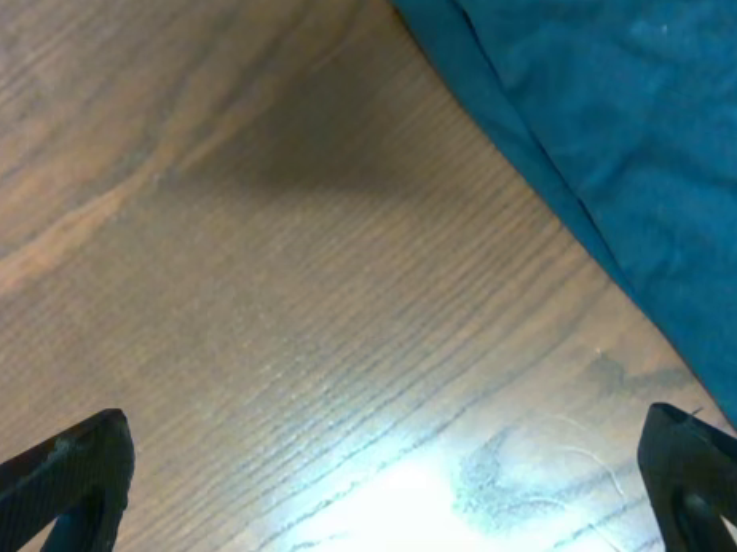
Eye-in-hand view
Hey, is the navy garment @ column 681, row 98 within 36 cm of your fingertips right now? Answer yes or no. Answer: yes
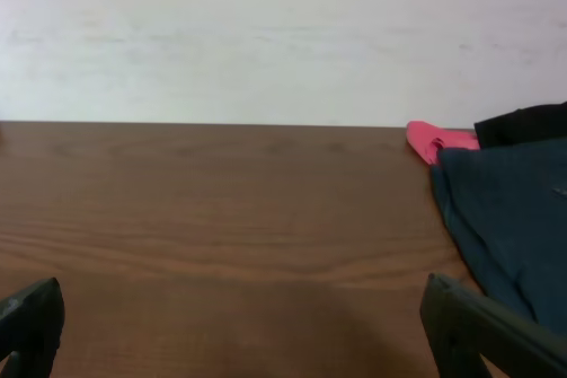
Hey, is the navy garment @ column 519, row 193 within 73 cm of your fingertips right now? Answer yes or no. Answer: yes
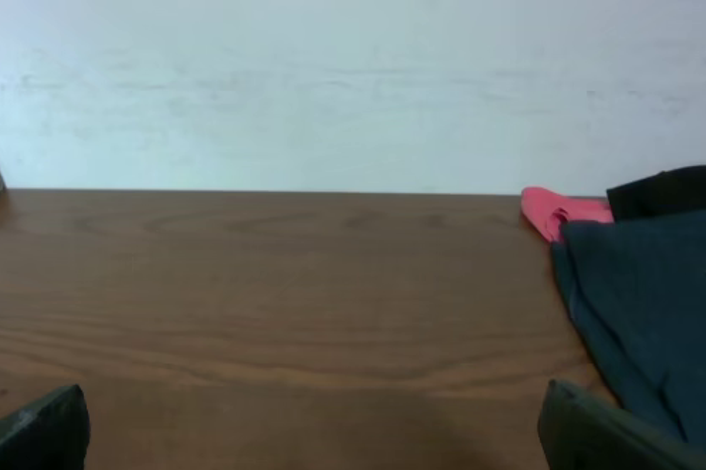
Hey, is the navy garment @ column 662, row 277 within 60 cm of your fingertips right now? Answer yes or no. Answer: yes
